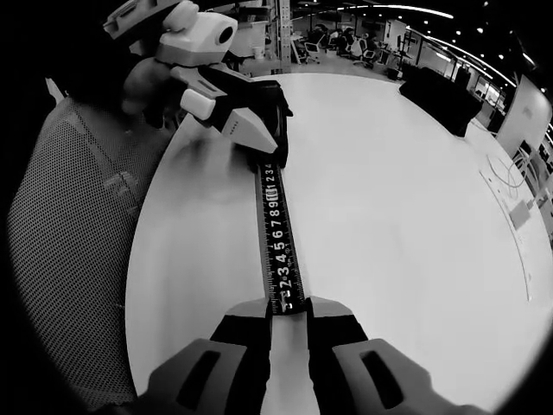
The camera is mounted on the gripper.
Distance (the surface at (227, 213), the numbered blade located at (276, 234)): 58 mm.
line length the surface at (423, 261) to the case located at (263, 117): 204 mm.
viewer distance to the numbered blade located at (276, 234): 139 mm.
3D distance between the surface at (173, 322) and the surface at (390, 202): 234 mm.
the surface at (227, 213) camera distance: 168 mm.
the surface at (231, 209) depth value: 169 mm.
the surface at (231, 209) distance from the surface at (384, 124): 278 mm.
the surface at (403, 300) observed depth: 115 mm.
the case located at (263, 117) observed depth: 156 mm.
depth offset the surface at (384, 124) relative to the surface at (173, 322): 142 mm.
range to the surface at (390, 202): 167 mm.
